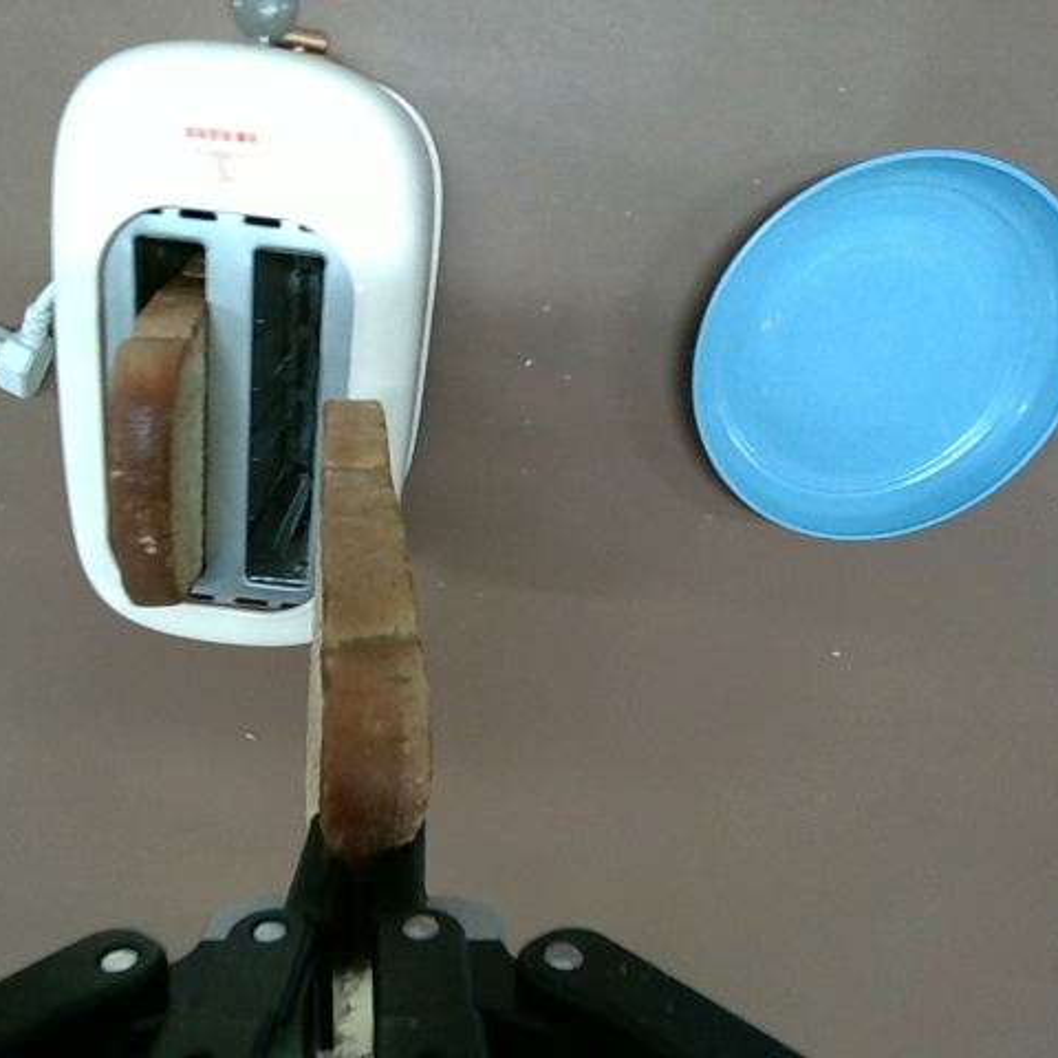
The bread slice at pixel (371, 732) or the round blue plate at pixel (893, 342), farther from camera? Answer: round blue plate
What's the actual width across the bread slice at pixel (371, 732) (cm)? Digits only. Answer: 1.7
